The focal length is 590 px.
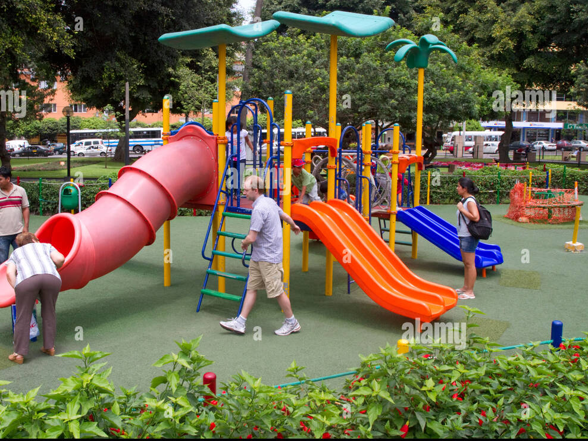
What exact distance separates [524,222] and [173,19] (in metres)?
13.2

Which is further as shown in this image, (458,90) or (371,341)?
(458,90)

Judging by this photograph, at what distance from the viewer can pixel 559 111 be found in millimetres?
62780

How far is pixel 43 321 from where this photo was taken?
19.7 feet

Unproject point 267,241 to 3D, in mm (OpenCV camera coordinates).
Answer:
(-304, 243, 6677)

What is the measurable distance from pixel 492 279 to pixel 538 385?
6.51 m

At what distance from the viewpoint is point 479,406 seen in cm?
348

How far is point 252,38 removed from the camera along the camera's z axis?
25.0 feet

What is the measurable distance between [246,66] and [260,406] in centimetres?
1860

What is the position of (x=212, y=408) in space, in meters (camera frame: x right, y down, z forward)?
(-0.46, 1.05, 3.30)

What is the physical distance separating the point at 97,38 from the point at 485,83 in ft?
50.5

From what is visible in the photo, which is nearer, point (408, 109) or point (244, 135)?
point (244, 135)

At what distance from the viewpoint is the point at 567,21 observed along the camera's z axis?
96.5ft

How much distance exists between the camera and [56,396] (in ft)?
9.55

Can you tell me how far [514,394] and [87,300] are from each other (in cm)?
631

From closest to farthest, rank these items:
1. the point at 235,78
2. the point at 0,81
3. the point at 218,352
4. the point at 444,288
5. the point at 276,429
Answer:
1. the point at 276,429
2. the point at 218,352
3. the point at 444,288
4. the point at 0,81
5. the point at 235,78

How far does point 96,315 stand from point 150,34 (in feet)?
49.6

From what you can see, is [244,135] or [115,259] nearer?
[115,259]

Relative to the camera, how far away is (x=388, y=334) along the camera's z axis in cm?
709

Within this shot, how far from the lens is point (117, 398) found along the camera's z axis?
3253 mm

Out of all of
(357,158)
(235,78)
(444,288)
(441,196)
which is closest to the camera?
(444,288)

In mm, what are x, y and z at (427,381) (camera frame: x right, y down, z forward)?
(729, 885, 3312)

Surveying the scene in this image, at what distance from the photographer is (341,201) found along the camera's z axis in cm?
874
